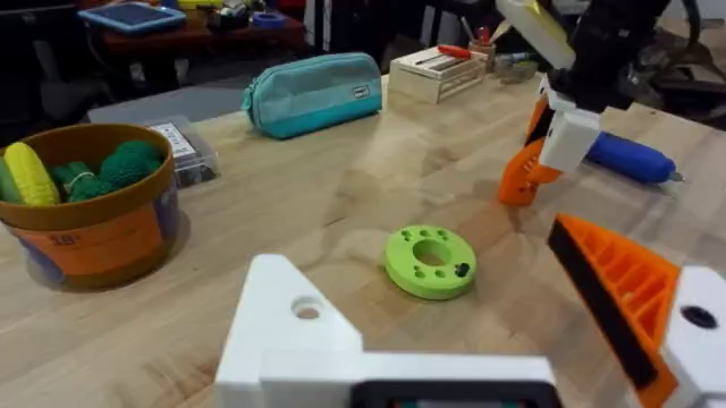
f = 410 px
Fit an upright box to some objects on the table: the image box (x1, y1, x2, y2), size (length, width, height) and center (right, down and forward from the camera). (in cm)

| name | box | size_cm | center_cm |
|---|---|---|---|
| green round disc | [385, 226, 476, 300] | [8.4, 8.3, 2.2] | [6.2, 5.8, 39.6] |

